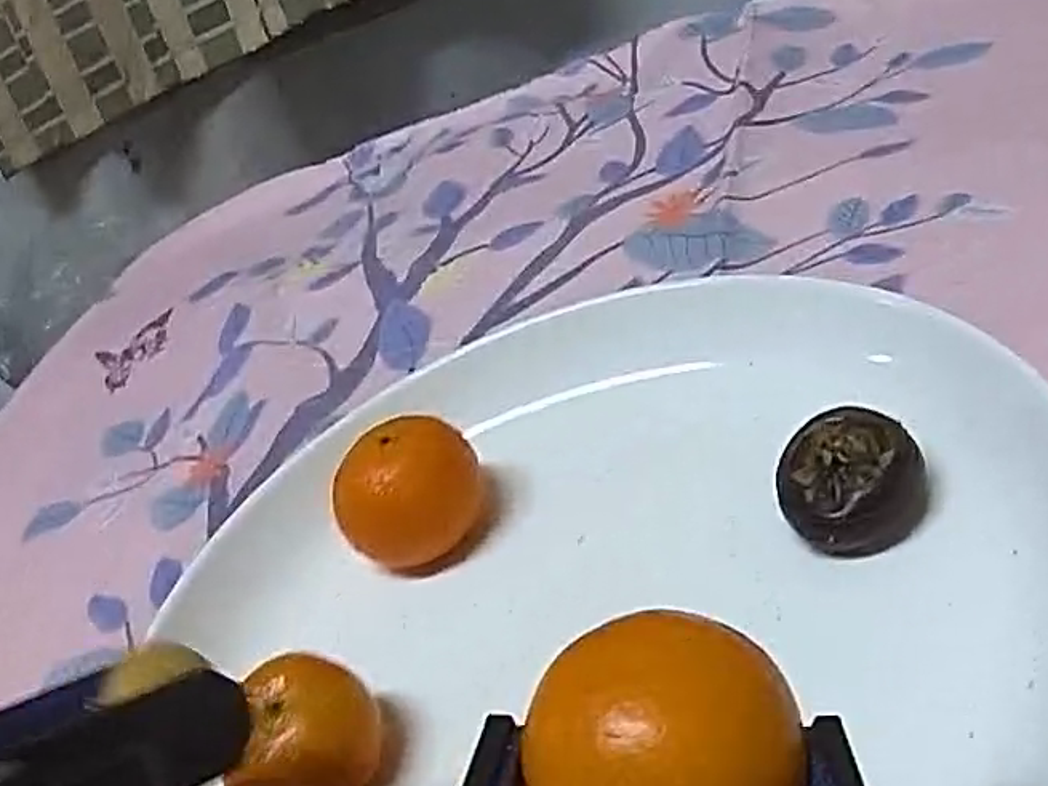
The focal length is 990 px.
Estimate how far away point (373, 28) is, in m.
1.005
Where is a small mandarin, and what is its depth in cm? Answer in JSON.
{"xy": [408, 492], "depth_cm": 26.9}
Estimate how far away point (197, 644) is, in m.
0.264
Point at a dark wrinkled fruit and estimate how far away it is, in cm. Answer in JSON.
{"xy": [853, 484], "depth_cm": 23.0}
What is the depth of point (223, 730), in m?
0.148
